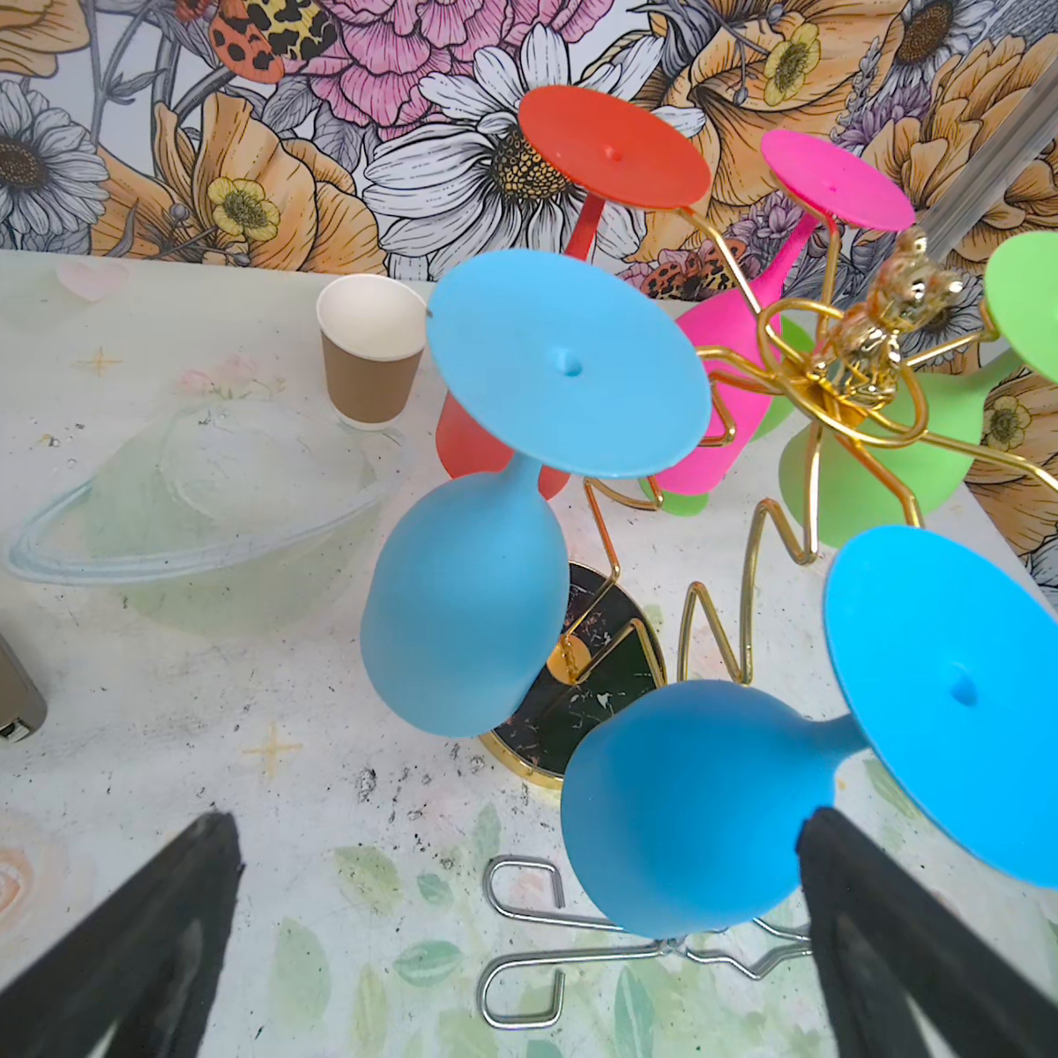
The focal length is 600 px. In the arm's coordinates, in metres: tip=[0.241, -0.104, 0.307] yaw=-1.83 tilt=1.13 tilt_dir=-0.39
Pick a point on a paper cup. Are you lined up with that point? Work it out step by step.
Paper cup: at (369, 310)
Where the gripper would land, going straight down: (368, 950)
Gap right in the image ≈ -0.061 m
Gap up in the image ≈ 0.377 m
Image right, in the arm's axes = (cos(yaw), sin(yaw)) = (cos(-1.83), sin(-1.83)) = (-0.256, -0.967)
Image up, in the arm's axes = (-sin(yaw), cos(yaw)) = (0.967, -0.256)
Move = gap right × image right + gap up × image up = -0.061 × (-0.256, -0.967) + 0.377 × (0.967, -0.256) = (0.380, -0.038) m
New position = tip + move = (0.241, -0.104) + (0.380, -0.038) = (0.621, -0.142) m
Length of the move = √(0.380² + (-0.038)²) = 0.382 m
Lined up (within 0.02 m)? 0.382 ≥ 0.02, so no
